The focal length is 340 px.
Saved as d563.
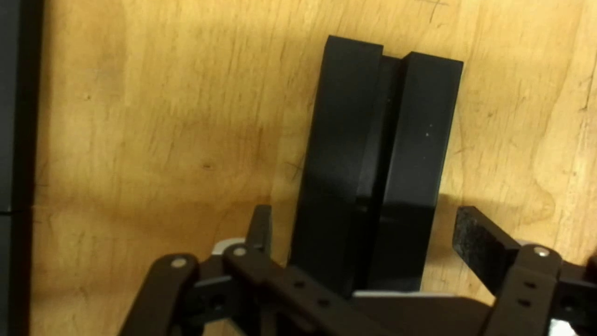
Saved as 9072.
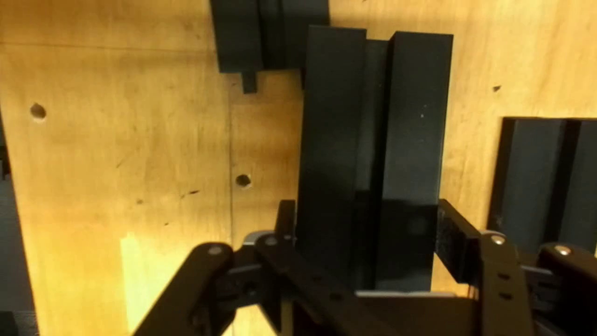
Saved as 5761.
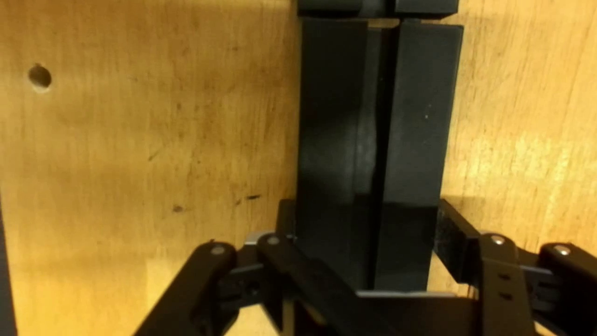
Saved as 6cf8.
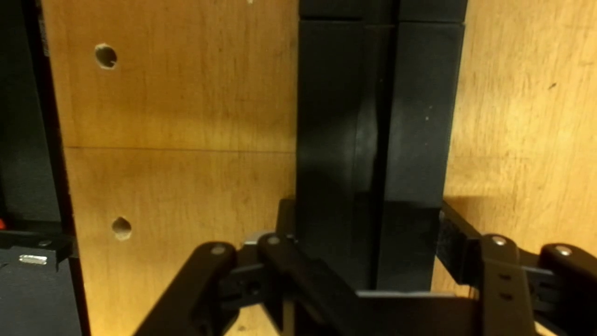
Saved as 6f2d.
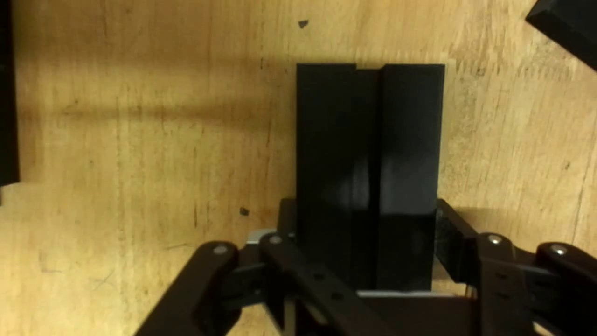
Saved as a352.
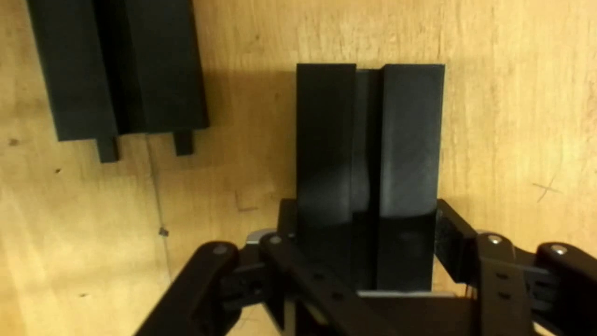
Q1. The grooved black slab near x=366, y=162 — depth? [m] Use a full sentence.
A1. The scene depth at the grooved black slab near x=366, y=162 is 0.159 meters.

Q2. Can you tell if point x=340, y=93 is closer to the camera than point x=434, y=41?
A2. Yes.

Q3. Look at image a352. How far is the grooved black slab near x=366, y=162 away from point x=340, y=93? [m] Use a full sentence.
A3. Between the grooved black slab near x=366, y=162 and point x=340, y=93, the distance is 0.034 meters.

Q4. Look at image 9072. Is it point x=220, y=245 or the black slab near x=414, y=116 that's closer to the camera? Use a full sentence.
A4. Of point x=220, y=245 and the black slab near x=414, y=116, the shallower in depth is point x=220, y=245.

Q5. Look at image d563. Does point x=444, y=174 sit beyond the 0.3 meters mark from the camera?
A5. No.

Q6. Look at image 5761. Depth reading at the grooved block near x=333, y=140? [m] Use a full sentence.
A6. The grooved block near x=333, y=140 has a depth from the camera of 0.143 meters.

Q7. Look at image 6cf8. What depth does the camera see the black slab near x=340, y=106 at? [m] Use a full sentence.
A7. The distance between the lens and the black slab near x=340, y=106 is 0.141 meters.

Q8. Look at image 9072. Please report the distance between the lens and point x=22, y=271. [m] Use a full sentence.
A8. Seen from the camera, point x=22, y=271 lies at a depth of 0.370 meters.

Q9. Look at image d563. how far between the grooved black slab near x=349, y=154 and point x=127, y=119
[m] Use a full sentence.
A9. The actual distance between the grooved black slab near x=349, y=154 and point x=127, y=119 is close to 0.107 meters.

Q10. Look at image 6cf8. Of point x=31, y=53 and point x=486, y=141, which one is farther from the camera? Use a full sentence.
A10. Seen from the camera, of point x=486, y=141 and point x=31, y=53 the further one is point x=31, y=53.

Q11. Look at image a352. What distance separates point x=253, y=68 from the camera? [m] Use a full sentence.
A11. Measured from the camera, point x=253, y=68 is 0.166 meters away.

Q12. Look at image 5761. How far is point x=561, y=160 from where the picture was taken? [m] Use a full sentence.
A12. Seen from the camera, point x=561, y=160 lies at a depth of 0.166 meters.

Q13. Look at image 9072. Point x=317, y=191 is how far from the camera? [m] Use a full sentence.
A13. The distance between the camera and point x=317, y=191 comes out to 0.146 meters.

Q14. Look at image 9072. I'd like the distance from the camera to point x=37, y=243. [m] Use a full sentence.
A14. The depth of point x=37, y=243 is 0.236 meters.

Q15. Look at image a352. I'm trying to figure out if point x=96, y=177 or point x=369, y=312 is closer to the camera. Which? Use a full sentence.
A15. Of point x=369, y=312 and point x=96, y=177, the one nearer the lens is point x=369, y=312.

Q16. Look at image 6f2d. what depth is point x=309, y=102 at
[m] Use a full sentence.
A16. The z-distance from the camera to point x=309, y=102 is 0.141 meters.

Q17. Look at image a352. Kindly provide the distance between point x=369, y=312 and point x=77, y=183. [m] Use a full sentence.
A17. The distance separating point x=369, y=312 and point x=77, y=183 is roughly 0.157 meters.

